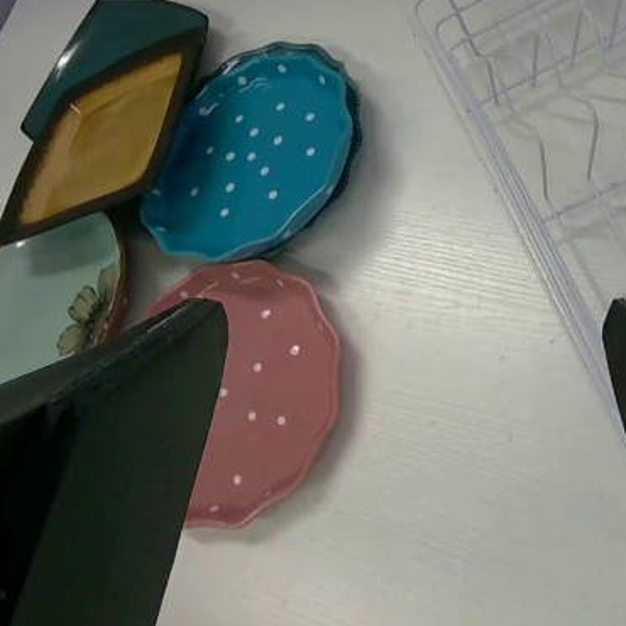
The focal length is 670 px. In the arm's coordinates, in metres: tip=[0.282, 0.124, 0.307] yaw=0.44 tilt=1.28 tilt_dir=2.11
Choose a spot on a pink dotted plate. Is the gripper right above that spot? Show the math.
Pink dotted plate: at (276, 408)
Where the gripper would land: (574, 437)
Gap right in the picture ~ -0.212 m
Gap up in the picture ~ 0.026 m
Picture right, in the arm's axes = (cos(yaw), sin(yaw)) = (cos(0.44), sin(0.44)) = (0.905, 0.426)
Picture up, in the arm's axes = (-sin(yaw), cos(yaw)) = (-0.426, 0.905)
Move = gap right * picture right + gap up * picture up = -0.212 * (0.905, 0.426) + 0.026 * (-0.426, 0.905) = (-0.203, -0.067) m
Goal = tip + move = (0.282, 0.124) + (-0.203, -0.067) = (0.079, 0.057) m
Length of the move = sqrt((-0.203)**2 + (-0.067)**2) = 0.214 m
Lined up (within 0.02 m)? 0.214 >= 0.02, so no
